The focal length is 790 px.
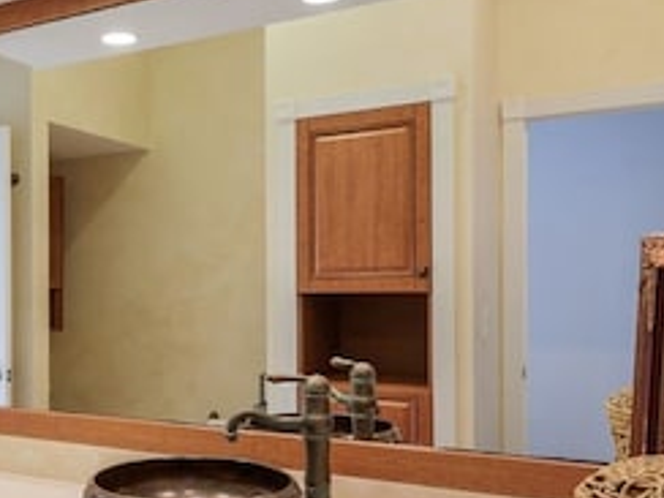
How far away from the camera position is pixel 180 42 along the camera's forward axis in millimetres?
1994

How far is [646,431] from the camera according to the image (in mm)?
1396

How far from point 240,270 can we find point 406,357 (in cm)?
44

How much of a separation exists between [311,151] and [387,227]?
249 millimetres

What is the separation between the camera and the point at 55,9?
2.02 metres

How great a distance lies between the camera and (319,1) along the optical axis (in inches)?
73.3

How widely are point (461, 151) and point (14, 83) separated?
1254mm

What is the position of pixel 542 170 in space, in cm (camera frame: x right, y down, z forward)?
(38, -15, 167)

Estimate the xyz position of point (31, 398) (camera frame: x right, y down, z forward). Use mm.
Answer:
(-830, 414, 2031)

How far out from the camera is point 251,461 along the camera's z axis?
169 cm

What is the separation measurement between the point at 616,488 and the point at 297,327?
0.87 m

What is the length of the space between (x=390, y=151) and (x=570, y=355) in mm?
544

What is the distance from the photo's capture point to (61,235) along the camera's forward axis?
6.82 ft

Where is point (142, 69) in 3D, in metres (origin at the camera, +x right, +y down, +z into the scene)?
(-0.50, -0.47, 2.02)

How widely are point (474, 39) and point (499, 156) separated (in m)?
0.26

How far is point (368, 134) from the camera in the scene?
1.80 m

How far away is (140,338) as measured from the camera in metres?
1.95

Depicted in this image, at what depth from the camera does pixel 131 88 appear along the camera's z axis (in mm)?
2021
